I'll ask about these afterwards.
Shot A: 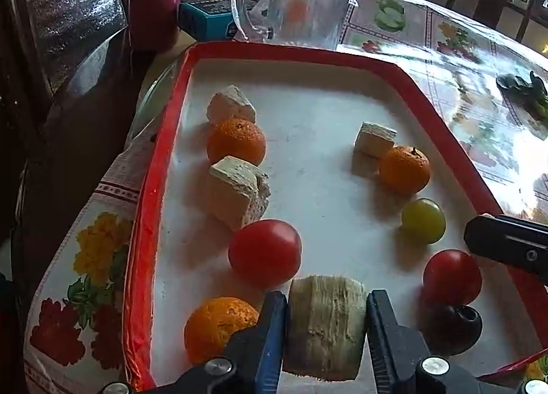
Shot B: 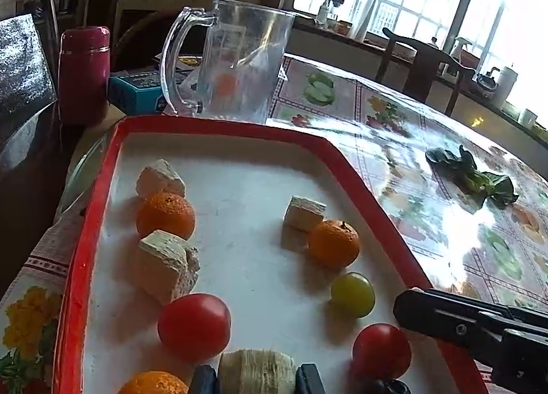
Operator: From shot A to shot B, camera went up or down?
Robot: up
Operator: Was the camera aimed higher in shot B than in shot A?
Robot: yes
